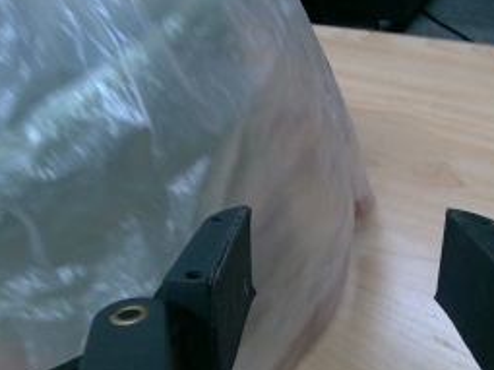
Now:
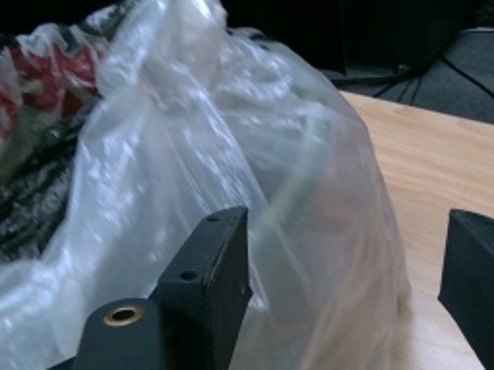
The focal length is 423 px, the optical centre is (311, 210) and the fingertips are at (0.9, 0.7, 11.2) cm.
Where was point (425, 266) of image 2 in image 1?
[392, 182]
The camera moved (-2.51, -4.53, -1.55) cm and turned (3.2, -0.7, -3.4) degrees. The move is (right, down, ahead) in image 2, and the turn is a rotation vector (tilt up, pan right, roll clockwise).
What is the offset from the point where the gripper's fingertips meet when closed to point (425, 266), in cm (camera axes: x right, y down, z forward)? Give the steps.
Match in image 1: (392, 182)
Lens distortion: small
Without the rotation = (392, 182) rotated by (-3.2, 0.7, 3.4) degrees = (398, 211)
Parallax in y = 211 - 266 = -55 px
Pixels from centre = 211 - 210 = 1 px
Depth = (focal length * move down - pixels from centre * move ahead) / parallax = (423 * (-4.53) - 1 * (-1.55)) / (-55) = (-1916.19 - (-1.55)) / (-55) = -1914.64 / (-55) = 34.8 cm
Right of the camera = (x - centre x) * depth / focal length = (425 - 311) * 34.8 / 423 = 9.4 cm
Down from the camera = (y - centre y) * depth / focal length = (266 - 210) * 34.8 / 423 = 4.6 cm
Offset = (right, down, depth) - fingertips = (9.4, 4.6, 34.8) - (0.9, 0.7, 11.2) = (8.5, 3.9, 23.6) cm
Between the fingers? no
